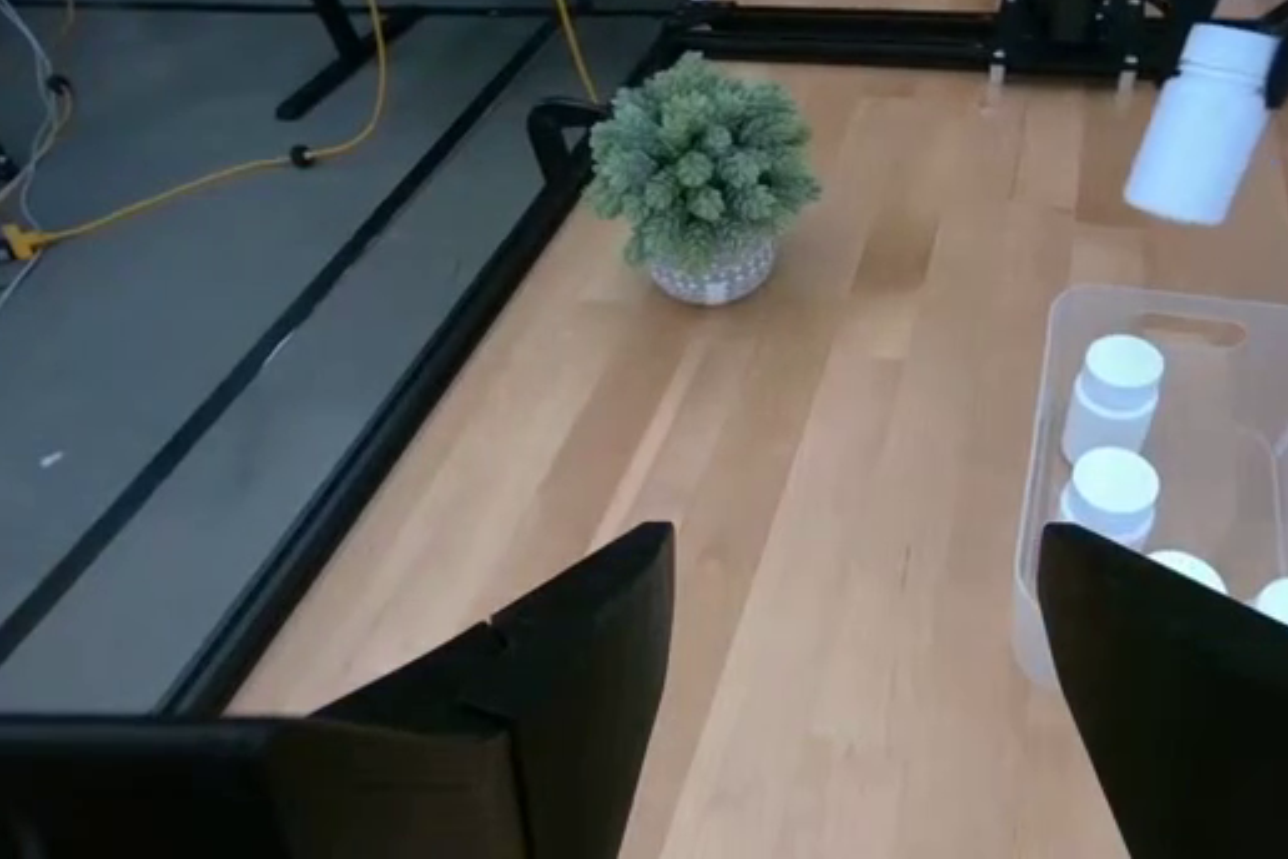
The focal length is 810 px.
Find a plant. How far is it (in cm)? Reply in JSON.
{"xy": [697, 148], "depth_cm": 48.7}
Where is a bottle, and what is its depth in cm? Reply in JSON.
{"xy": [1209, 121], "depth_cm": 32.4}
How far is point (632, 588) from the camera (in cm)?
8.5
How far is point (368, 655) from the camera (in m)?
0.428
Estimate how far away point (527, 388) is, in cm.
54.5
